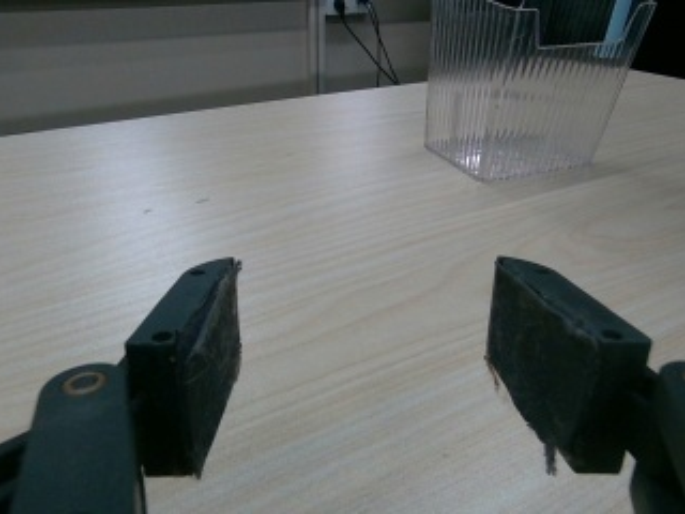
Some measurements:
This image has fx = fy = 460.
- What's the depth to the surface at 420,482? [millimetres]
- 137 millimeters
- Is the surface at 93,114 more distant from the camera than 2000 millimeters?
- nope
- How far into the scene is the surface at 217,165, counting from the camera? [millimetres]
- 334 millimeters
